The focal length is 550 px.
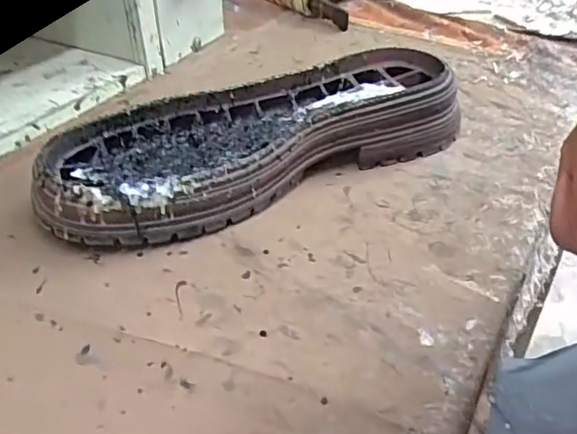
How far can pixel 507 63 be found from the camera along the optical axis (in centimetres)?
44.7

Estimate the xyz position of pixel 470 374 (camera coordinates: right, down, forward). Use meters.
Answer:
(0.071, 0.062, 0.218)

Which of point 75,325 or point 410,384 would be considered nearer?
point 410,384

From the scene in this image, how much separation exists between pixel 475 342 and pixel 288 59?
30.6 cm

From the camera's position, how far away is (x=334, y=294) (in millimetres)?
250

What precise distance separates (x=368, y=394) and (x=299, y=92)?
21.5 centimetres

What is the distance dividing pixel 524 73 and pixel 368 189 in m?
0.209

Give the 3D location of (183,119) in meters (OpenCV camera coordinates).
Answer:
(-0.065, -0.060, 0.344)

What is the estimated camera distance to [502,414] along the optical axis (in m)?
0.311

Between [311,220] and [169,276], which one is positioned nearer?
[169,276]

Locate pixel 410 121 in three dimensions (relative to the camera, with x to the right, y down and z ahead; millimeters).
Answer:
(72, -56, 326)

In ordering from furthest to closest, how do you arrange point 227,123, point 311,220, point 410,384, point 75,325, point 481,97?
point 481,97 > point 227,123 > point 311,220 > point 75,325 > point 410,384

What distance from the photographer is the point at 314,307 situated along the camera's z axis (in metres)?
0.245

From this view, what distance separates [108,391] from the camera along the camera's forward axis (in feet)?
0.696

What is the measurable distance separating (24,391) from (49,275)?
0.206ft

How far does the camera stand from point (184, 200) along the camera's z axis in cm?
27.1

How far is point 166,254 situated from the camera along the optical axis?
27.4cm

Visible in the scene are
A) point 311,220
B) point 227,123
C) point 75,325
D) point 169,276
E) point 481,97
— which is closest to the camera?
point 75,325

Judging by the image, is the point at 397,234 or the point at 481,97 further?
the point at 481,97

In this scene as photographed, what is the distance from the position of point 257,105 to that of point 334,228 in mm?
113

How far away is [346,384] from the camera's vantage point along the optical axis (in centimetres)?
21.3

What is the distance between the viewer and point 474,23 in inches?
20.25

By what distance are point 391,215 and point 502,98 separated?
0.166 meters
